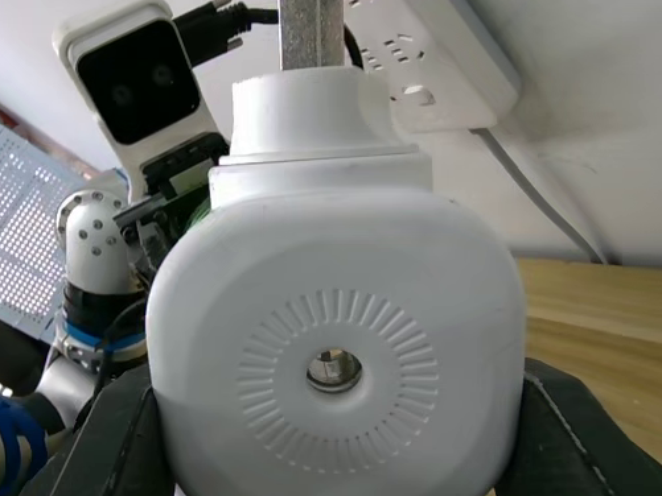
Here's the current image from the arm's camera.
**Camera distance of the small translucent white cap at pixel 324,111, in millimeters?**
75 millimeters

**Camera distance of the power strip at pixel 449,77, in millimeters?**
293 millimeters

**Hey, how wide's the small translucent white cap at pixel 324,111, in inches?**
0.5 inches

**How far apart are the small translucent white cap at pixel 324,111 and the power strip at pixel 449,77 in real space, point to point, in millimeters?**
258 millimeters

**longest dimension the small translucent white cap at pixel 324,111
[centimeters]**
2.5 centimeters

